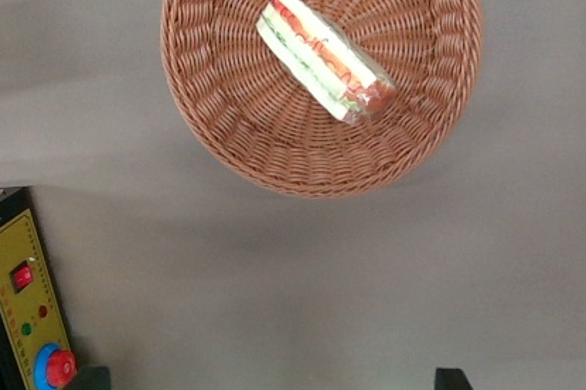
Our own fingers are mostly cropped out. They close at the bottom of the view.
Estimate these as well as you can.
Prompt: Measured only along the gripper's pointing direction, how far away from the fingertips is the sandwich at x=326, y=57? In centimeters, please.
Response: About 32.0 centimeters.

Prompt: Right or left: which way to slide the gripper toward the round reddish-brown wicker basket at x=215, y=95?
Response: Left.

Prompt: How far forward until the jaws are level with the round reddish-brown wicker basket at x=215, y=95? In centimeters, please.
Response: About 41.2 centimeters.

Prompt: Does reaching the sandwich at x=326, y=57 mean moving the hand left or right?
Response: Right.

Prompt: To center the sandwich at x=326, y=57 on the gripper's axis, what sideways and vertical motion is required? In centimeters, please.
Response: 2.1 centimeters right and 12.2 centimeters up.

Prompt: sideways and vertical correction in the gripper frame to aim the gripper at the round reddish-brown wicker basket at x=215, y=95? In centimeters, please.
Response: 8.9 centimeters left and 9.2 centimeters up.

